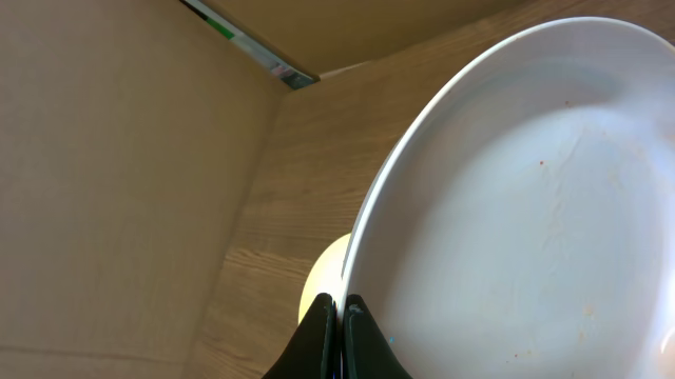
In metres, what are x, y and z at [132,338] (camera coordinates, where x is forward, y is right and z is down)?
(0.586, -0.358, 0.257)

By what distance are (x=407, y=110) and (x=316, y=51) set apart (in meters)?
0.27

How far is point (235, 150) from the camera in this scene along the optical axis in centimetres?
73.1

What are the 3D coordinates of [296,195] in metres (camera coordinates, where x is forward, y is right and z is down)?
(0.617, -0.077, 0.009)

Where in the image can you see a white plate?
[506,212]

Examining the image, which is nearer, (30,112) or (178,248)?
(30,112)

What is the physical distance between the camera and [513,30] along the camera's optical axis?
43.2 centimetres

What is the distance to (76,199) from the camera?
1.779 feet

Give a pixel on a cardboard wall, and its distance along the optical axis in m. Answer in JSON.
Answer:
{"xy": [117, 158], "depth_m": 0.583}

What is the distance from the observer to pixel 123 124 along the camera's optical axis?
59.2cm

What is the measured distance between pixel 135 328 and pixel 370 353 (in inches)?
26.52

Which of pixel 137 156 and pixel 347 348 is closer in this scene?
pixel 347 348

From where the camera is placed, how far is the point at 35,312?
0.51 meters

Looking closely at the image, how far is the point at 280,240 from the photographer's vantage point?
1.960 feet

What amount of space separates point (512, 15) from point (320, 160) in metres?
0.36

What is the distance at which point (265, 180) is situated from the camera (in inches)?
28.42

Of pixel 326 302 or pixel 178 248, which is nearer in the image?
pixel 326 302

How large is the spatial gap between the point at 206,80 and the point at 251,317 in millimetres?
470

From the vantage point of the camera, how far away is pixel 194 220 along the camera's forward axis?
66.7 centimetres
